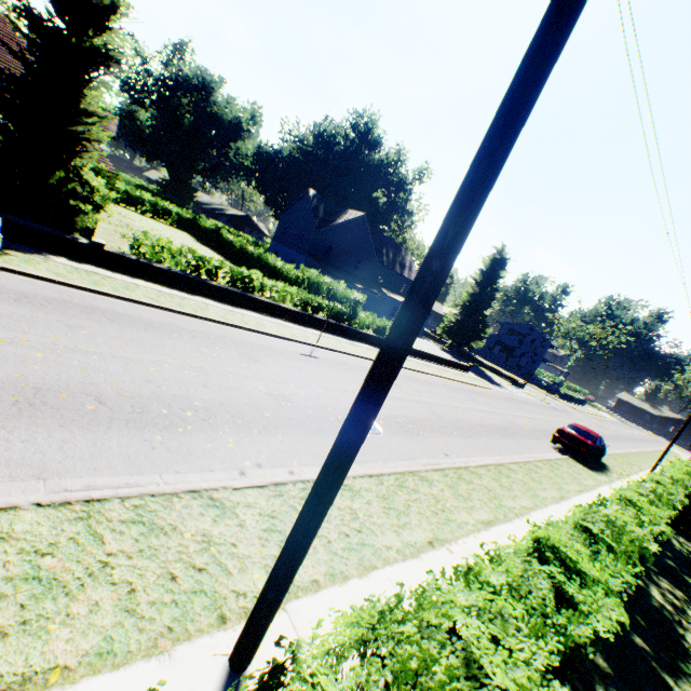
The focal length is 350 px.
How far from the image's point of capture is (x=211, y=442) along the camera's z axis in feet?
21.2

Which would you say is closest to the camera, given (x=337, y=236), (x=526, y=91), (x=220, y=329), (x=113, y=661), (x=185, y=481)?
(x=526, y=91)

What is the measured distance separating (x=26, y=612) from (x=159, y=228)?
124 feet

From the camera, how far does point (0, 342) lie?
6.45 meters

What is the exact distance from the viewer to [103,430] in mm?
5535

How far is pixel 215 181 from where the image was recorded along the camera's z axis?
79562mm

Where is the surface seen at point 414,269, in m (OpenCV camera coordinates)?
(10.91, -12.12, 55.00)

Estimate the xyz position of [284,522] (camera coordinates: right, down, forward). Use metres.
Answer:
(-0.93, 2.68, 5.25)

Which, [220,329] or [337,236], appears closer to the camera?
[220,329]

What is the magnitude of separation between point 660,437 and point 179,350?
343 feet

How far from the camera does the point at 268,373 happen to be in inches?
430

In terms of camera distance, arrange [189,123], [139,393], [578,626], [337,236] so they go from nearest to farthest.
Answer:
[578,626] → [139,393] → [337,236] → [189,123]

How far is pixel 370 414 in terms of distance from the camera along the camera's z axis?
2713mm

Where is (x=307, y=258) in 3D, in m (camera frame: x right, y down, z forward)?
(-4.53, -10.28, 40.88)

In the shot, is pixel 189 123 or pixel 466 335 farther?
pixel 189 123

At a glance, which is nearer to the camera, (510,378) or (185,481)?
(185,481)

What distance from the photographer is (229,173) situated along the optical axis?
2889 inches

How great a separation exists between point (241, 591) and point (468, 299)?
1918 inches

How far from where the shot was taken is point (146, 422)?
616 cm

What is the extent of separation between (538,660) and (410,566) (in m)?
3.00

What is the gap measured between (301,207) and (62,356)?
41334mm

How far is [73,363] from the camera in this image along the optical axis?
271 inches

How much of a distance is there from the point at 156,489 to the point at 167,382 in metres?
3.46
